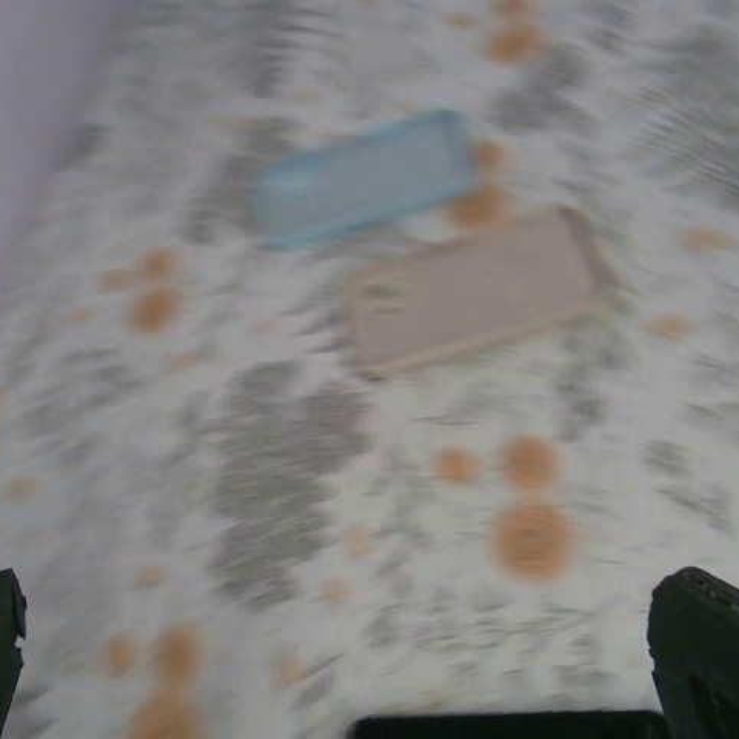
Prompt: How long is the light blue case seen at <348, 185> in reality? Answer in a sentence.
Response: The actual length of the light blue case seen at <348, 185> is close to 0.163 m.

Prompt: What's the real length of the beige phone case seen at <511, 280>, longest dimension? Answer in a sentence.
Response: The longest visible dimension of the beige phone case seen at <511, 280> is 0.153 m.

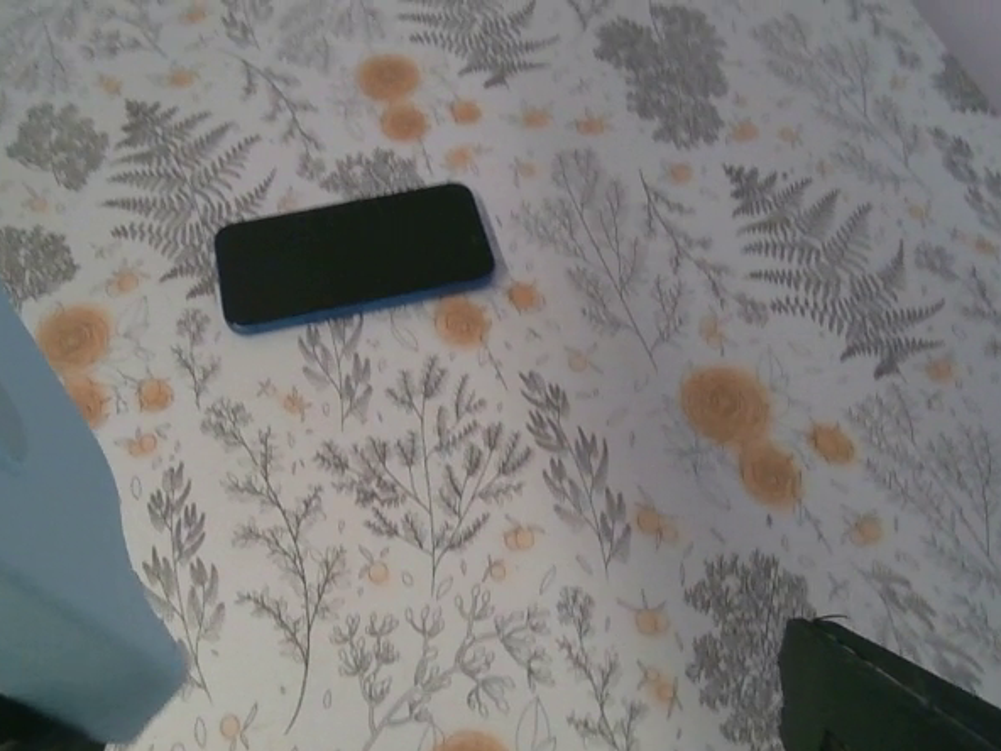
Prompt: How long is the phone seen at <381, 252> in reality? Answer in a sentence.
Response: The actual length of the phone seen at <381, 252> is close to 0.146 m.

